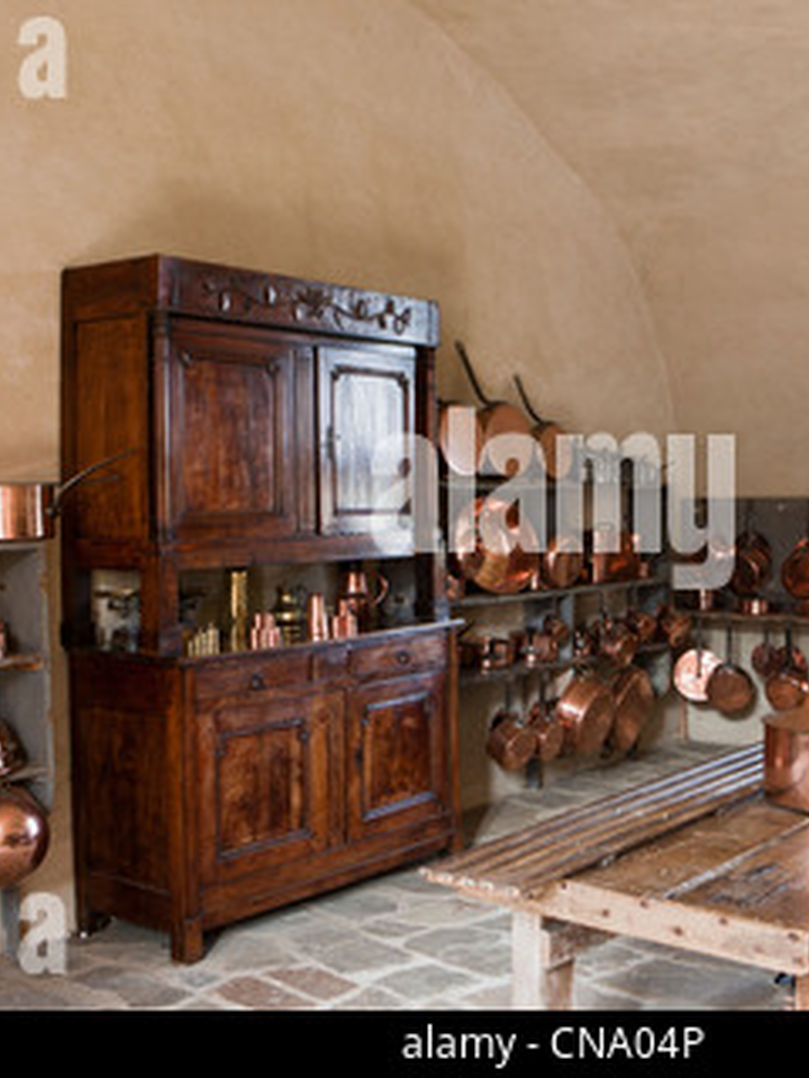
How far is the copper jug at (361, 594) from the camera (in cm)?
524.2
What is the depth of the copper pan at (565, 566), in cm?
639.5
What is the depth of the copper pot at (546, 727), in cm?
636.3
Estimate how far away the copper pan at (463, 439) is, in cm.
571.5
